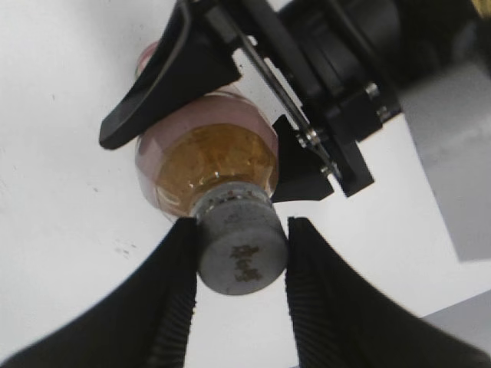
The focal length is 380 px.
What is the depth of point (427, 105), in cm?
9.1
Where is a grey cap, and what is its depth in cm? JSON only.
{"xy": [242, 247], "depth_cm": 10.8}
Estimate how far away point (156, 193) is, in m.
0.143
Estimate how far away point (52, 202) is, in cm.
31.7
